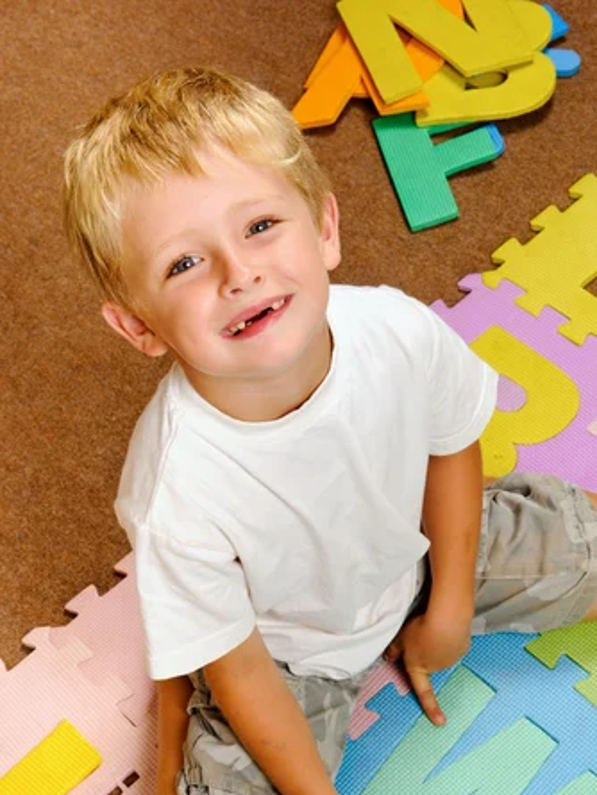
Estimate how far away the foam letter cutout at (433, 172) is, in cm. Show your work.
Edge pixels: (378, 147), (504, 147)
Real size ≈ 16.3 cm
Apparent size = 504 - 378 = 126 px
Focal length ≈ 1200 px
Distance = focal length · real size / apparent size = 1200 · 16.3 / 126 = 155.2 cm
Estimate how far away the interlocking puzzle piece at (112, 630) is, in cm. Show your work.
Edge pixels: (117, 563), (140, 725)
Real size ≈ 16.9 cm
Apparent size = √((140 - 117)² + (725 - 563)²) = 164 px
Distance = focal length · real size / apparent size = 1200 · 16.9 / 164 = 123.7 cm
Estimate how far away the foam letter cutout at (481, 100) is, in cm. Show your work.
Edge pixels: (418, 112), (554, 91)
Real size ≈ 18.1 cm
Apparent size = √((554 - 418)² + (112 - 91)²) = 138 px
Distance = focal length · real size / apparent size = 1200 · 18.1 / 138 = 157.4 cm
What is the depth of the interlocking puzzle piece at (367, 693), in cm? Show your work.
Edge pixels: (349, 736), (406, 684)
Real size ≈ 7.6 cm
Apparent size = √((406 - 349)² + (736 - 684)²) = 77 px
Distance = focal length · real size / apparent size = 1200 · 7.6 / 77 = 118.4 cm
